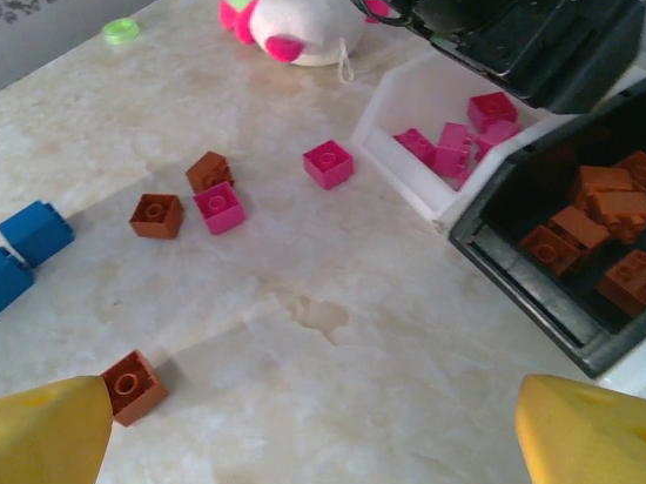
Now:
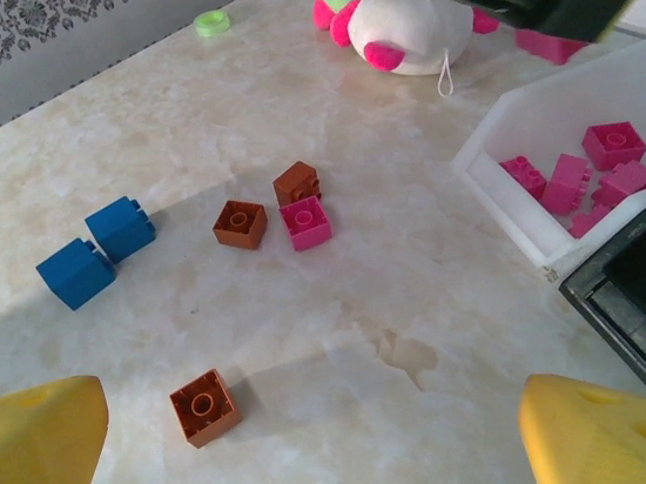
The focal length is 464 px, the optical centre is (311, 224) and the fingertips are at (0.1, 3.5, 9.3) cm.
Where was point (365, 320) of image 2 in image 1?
[281, 290]
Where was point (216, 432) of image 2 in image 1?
[143, 409]
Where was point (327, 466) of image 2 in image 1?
[251, 425]
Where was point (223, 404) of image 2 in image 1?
[146, 381]
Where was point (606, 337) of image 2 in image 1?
[488, 275]
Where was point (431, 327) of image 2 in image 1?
[342, 288]
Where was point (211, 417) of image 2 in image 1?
[135, 394]
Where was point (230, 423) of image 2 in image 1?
[157, 399]
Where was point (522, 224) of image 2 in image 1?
[413, 187]
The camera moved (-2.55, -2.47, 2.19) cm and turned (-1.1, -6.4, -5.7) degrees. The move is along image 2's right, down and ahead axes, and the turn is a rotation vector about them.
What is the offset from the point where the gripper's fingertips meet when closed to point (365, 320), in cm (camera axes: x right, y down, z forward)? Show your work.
Same point in image 1: (281, 290)
Lens distortion: small
Without the rotation = (281, 290) rotated by (1.1, 6.4, 5.7) degrees = (327, 280)
Shift in y = 280 - 320 = -40 px
Pixels from centre = 280 - 224 = 56 px
Depth = (focal length * move down - pixels from centre * move ahead) / shift = (464 * (-2.47) - 56 * 2.19) / (-40) = (-1146.08 - 122.64) / (-40) = -1268.72 / (-40) = 31.7 cm
Right of the camera = (x - centre x) * depth / focal length = (365 - 311) * 31.7 / 464 = 3.7 cm
Down from the camera = (y - centre y) * depth / focal length = (320 - 224) * 31.7 / 464 = 6.6 cm
From the fingertips = (right, down, depth) - fingertips = (3.7, 6.6, 31.7) - (0.1, 3.5, 9.3) = (3.6, 3.1, 22.4) cm
Is that point where the fingertips would close? no
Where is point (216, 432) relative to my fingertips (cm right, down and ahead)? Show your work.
Same point in image 1: (143, 409)
Lens distortion: small
Without the rotation = (143, 409) rotated by (1.1, 6.4, 5.7) degrees = (184, 378)
Shift in y = 378 - 432 = -54 px
Pixels from centre = 378 - 224 = 154 px
Depth = (focal length * move down - pixels from centre * move ahead) / shift = (464 * (-2.47) - 154 * 2.19) / (-54) = (-1146.08 - 337.26) / (-54) = -1483.34 / (-54) = 27.5 cm
Right of the camera = (x - centre x) * depth / focal length = (216 - 311) * 27.5 / 464 = -5.6 cm
Down from the camera = (y - centre y) * depth / focal length = (432 - 224) * 27.5 / 464 = 12.3 cm
From the fingertips = (right, down, depth) - fingertips = (-5.6, 12.3, 27.5) - (0.1, 3.5, 9.3) = (-5.7, 8.8, 18.2) cm
Is that point where the fingertips would close? no
